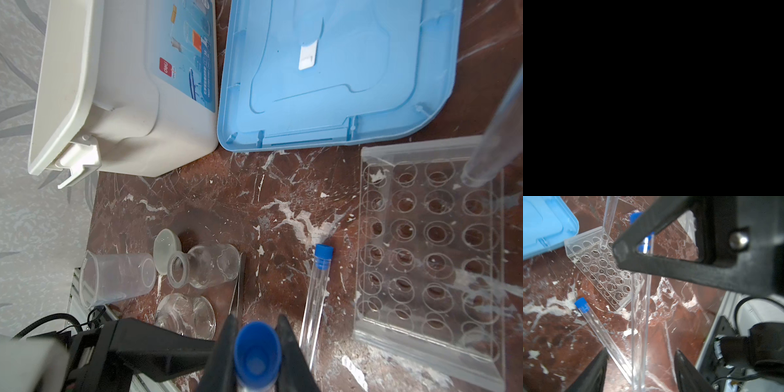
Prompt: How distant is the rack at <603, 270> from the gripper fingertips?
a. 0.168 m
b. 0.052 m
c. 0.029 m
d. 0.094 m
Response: a

